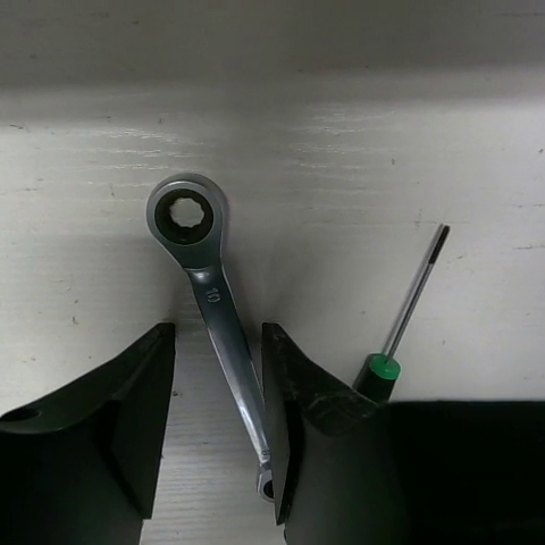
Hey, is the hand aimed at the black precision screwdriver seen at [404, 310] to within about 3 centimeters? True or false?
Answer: false
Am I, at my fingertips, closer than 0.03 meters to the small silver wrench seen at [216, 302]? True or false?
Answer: true
